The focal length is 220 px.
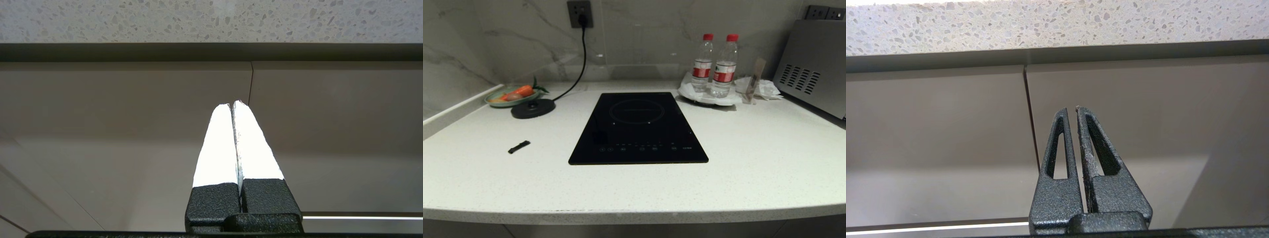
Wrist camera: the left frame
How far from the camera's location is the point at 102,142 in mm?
424

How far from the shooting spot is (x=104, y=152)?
0.438 meters
